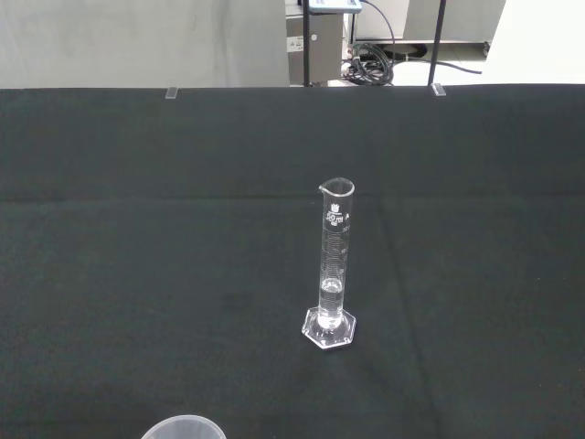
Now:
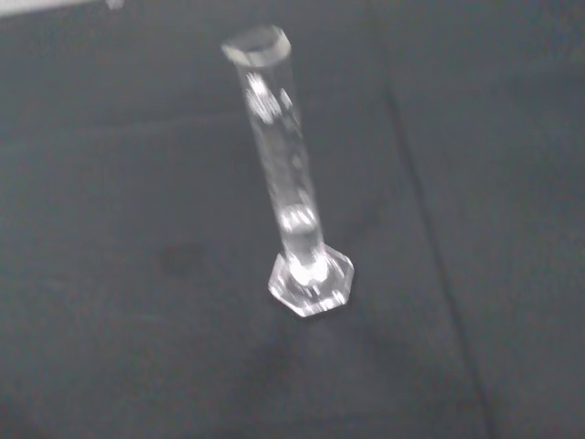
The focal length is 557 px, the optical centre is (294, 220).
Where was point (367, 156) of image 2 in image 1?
[366, 247]
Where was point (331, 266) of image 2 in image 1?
[342, 318]
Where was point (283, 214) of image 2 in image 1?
[324, 281]
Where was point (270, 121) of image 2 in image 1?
[335, 226]
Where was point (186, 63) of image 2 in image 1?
[231, 157]
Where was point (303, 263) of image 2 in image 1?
[329, 314]
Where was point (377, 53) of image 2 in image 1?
[373, 172]
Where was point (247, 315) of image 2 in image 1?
[284, 344]
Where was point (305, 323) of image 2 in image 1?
[324, 352]
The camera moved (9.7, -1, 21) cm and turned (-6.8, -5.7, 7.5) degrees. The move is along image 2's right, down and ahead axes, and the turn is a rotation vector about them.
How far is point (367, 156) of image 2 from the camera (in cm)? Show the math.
Match in image 1: (366, 247)
Lens distortion: small
Corrected for the turn = (366, 247) rotated by (6.8, 5.7, -7.5) degrees = (422, 167)
Disparity in x = 422 − 367 = 55 px
Pixels from centre = 422 − 294 = 128 px
Depth = (focal length × move right − pixels from centre × move ahead) ÷ disparity = (557 × 9.7 − 128 × 21) ÷ 55 = (5402.9 − 2688) ÷ 55 = 2714.9 ÷ 55 = 49.4 cm
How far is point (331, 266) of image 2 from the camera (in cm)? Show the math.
Match in image 1: (342, 318)
Lens distortion: small
Corrected for the turn = (342, 318) rotated by (6.8, 5.7, -7.5) degrees = (406, 241)
Disparity in x = 406 − 331 = 75 px
Pixels from centre = 406 − 294 = 112 px
Depth = (focal length × move right − pixels from centre × move ahead) ÷ disparity = (557 × 9.7 − 112 × 21) ÷ 75 = (5402.9 − 2352) ÷ 75 = 3050.9 ÷ 75 = 40.7 cm
